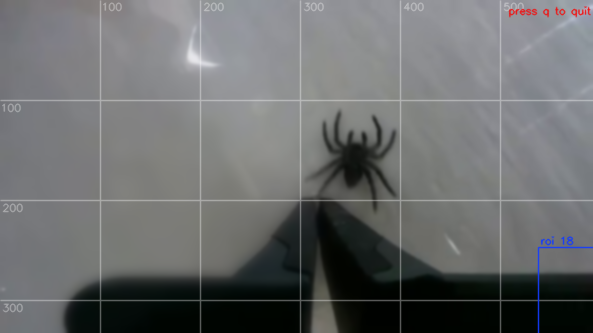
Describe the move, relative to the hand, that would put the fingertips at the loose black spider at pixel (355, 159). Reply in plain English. The gripper-frame move from the fingertips to the loose black spider at pixel (355, 159) is 1.1 cm right, 2.0 cm up and 0.5 cm forward.
